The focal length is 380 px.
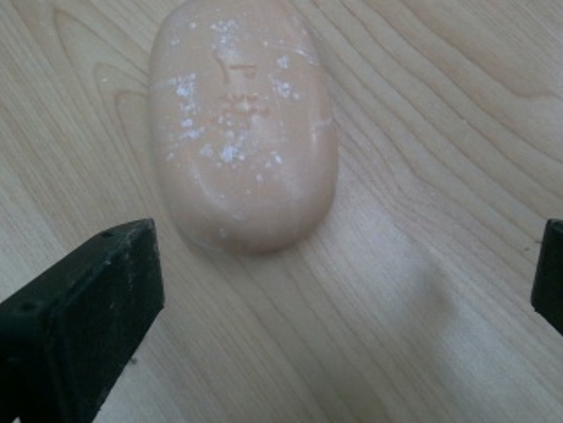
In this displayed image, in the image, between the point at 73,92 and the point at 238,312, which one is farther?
the point at 73,92

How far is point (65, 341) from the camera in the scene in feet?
0.20

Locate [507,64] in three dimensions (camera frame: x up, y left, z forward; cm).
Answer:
(5.9, -9.0, 14.4)

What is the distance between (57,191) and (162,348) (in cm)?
6.6

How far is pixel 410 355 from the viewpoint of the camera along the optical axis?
0.392ft

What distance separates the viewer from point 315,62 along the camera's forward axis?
12.2 centimetres

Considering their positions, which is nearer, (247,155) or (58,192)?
(247,155)

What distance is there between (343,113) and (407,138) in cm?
2.5

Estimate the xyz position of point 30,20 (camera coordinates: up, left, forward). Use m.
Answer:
(0.075, 0.098, 0.159)

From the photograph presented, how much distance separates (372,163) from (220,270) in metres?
0.07

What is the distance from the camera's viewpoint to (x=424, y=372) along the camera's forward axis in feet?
0.39

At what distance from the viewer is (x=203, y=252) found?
13.2cm

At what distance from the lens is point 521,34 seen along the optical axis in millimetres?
147

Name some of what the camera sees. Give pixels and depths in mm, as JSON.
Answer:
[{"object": "bar", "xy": [243, 133], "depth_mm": 112}]

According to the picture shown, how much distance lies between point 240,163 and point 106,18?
0.319 ft

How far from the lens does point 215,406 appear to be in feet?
0.39

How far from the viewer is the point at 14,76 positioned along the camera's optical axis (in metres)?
0.15

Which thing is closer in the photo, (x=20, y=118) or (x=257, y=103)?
(x=257, y=103)
